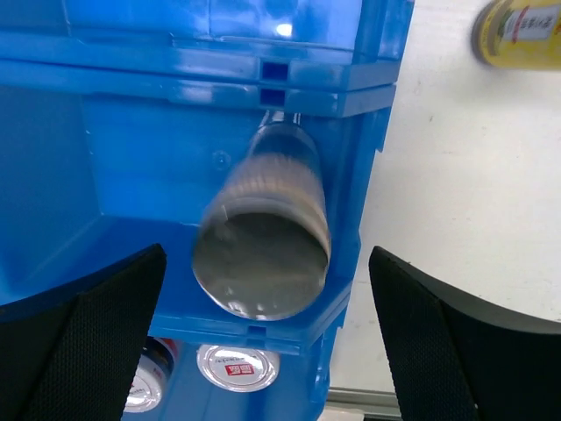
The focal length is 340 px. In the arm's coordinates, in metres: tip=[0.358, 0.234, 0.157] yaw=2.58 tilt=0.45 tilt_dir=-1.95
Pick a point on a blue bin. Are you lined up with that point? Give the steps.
Blue bin: pixel (105, 149)
Going straight down, the gripper lands at: (266, 253)
Offset right in the image ≈ -0.152 m
Offset up in the image ≈ 0.006 m
Image right, in the arm's axes = (cos(yaw), sin(yaw)) = (cos(2.58), sin(2.58)) = (-0.846, 0.533)
Image up, in the arm's axes = (-sin(yaw), cos(yaw)) = (-0.533, -0.846)
Move = offset right × image right + offset up × image up = -0.152 × (-0.846, 0.533) + 0.006 × (-0.533, -0.846) = (0.125, -0.086) m
Goal = tip + move = (0.358, 0.234) + (0.125, -0.086) = (0.483, 0.148) m
Length of the move = √(0.125² + (-0.086)²) = 0.152 m
Lined up (within 0.02 m)? 0.152 ≥ 0.02, so no
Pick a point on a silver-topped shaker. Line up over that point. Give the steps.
Silver-topped shaker: pixel (263, 233)
Going straight down, the gripper lands at: (266, 253)
Offset right in the image ≈ 0.001 m
Offset up in the image ≈ 0.016 m
Image right, in the arm's axes = (cos(yaw), sin(yaw)) = (cos(2.58), sin(2.58)) = (-0.846, 0.533)
Image up, in the arm's axes = (-sin(yaw), cos(yaw)) = (-0.533, -0.846)
Move = offset right × image right + offset up × image up = 0.001 × (-0.846, 0.533) + 0.016 × (-0.533, -0.846) = (-0.009, -0.013) m
Goal = tip + move = (0.358, 0.234) + (-0.009, -0.013) = (0.349, 0.221) m
Length of the move = √((-0.009)² + (-0.013)²) = 0.016 m
Lined up already (within 0.02 m)? 0.016 < 0.02, so yes
